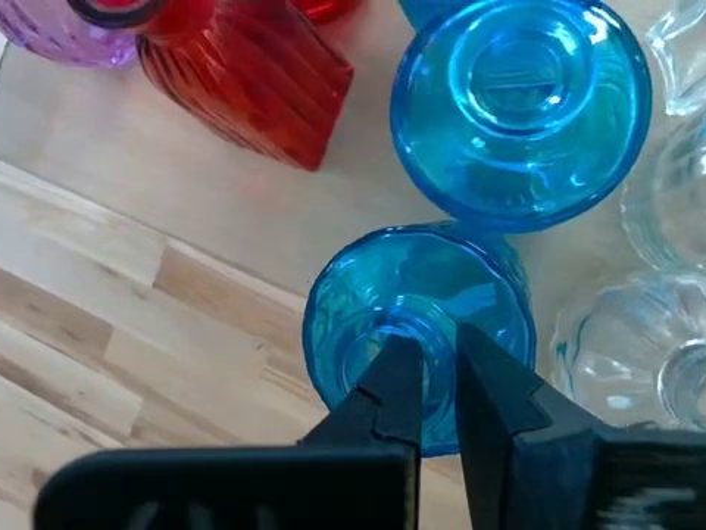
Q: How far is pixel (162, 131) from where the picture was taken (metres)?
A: approximately 0.245 m
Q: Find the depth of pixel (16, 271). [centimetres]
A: approximately 45.0 cm
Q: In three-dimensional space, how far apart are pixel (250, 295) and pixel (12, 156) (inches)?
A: approximately 7.0 in
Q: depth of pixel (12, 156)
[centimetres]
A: approximately 26.9 cm
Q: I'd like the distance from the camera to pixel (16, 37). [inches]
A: approximately 8.3 in
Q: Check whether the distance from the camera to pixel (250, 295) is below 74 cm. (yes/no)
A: yes
